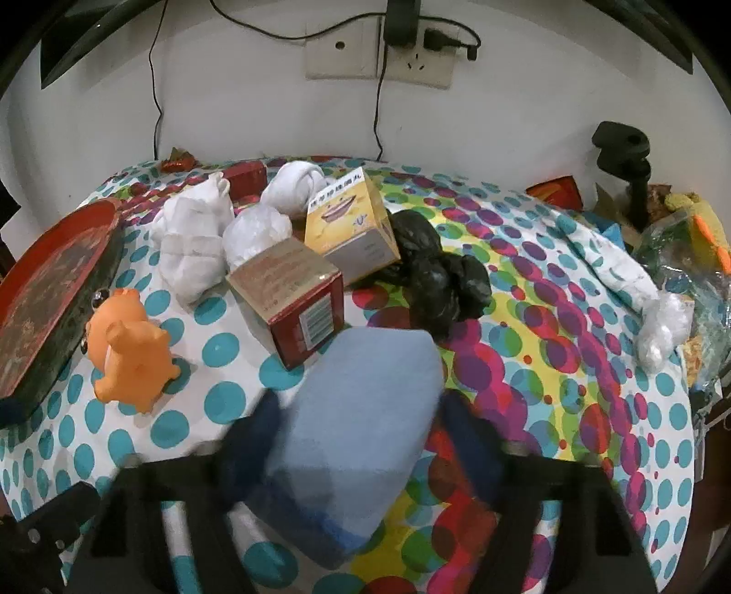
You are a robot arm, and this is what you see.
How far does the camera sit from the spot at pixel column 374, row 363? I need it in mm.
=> 106 mm
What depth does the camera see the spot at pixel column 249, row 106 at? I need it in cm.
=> 28.2 cm
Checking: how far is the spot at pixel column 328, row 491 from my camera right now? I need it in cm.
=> 8.1 cm
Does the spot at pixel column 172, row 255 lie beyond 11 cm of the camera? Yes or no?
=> yes
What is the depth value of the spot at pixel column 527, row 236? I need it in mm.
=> 244 mm
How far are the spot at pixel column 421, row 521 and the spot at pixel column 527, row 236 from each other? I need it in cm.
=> 26.8 cm
